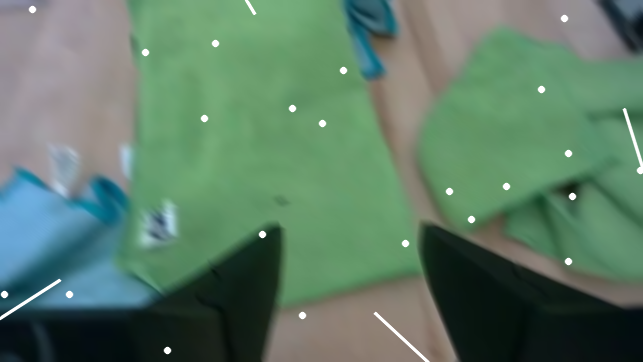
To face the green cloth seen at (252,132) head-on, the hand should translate 0.07 meters left and 0.01 meters up.
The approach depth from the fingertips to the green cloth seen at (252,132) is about 0.16 meters.
